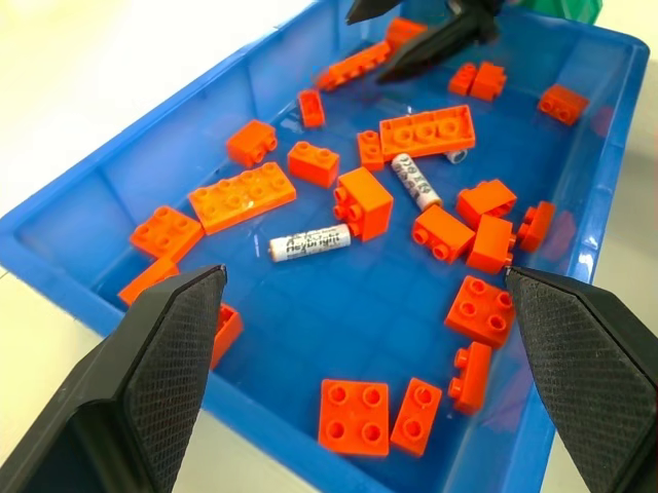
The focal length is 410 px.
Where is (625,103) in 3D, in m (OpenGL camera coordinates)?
(0.180, 0.090, -0.238)

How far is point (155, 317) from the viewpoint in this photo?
0.227 feet

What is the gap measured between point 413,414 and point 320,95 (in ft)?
0.814

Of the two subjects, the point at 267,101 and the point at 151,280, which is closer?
the point at 151,280

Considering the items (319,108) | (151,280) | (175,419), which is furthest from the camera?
(319,108)

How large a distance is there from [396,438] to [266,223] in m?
0.140

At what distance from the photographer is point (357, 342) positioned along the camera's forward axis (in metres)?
0.207

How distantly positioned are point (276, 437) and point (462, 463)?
0.295ft

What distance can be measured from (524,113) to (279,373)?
273mm

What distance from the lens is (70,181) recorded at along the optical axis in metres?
0.185

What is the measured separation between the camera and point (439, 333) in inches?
8.25

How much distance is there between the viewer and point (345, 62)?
1.051 feet

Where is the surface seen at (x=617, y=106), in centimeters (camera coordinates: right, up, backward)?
(17.3, 8.7, -23.4)

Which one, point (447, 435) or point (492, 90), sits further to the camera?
point (492, 90)

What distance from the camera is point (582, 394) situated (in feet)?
0.233

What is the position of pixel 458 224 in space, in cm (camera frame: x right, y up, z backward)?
(7.6, 1.6, -23.2)

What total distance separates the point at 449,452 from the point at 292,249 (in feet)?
0.414

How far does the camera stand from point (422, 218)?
236mm

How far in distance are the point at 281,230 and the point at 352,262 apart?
48 millimetres

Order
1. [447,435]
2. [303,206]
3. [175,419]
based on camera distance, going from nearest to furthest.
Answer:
[175,419]
[447,435]
[303,206]

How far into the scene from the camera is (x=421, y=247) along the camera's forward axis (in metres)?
0.240

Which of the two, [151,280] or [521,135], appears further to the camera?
[521,135]

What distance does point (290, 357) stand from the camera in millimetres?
202
